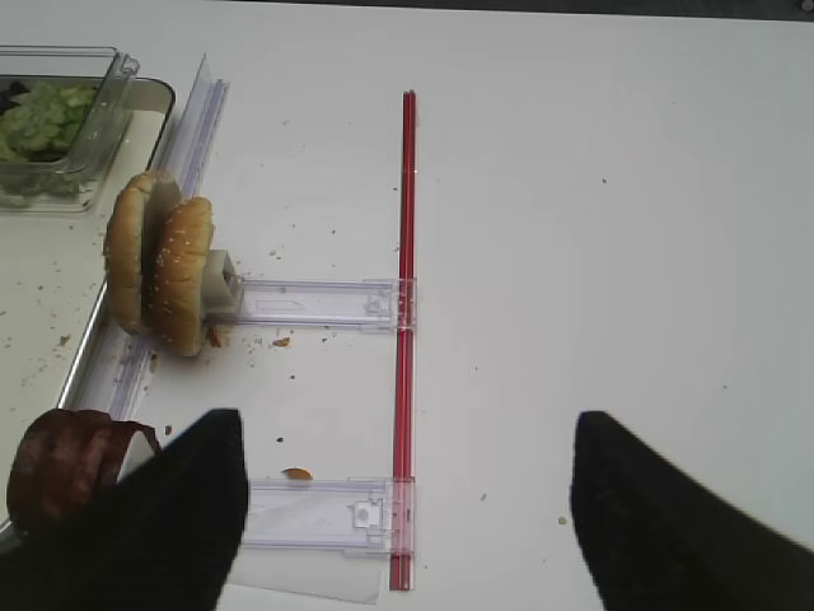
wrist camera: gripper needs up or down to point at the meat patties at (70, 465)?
Down.
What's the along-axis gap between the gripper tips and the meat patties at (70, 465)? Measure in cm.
12.6 centimetres.
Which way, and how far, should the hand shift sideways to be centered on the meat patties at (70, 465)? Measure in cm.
Left: 14.6 centimetres.
